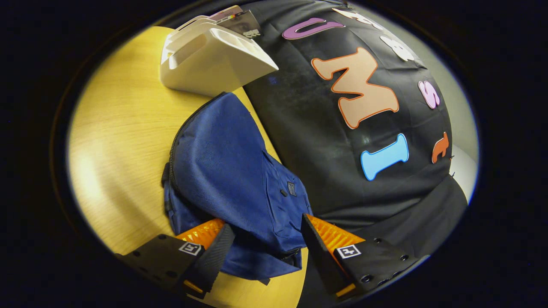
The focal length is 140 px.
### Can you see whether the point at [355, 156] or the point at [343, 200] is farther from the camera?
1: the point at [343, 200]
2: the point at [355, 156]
1

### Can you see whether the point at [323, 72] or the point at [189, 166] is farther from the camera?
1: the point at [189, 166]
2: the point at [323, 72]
2

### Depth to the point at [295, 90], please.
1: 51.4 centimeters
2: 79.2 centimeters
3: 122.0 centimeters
1

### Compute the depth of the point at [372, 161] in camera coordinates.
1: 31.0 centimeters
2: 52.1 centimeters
2

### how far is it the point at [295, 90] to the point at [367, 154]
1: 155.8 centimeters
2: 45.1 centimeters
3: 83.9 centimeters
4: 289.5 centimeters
2

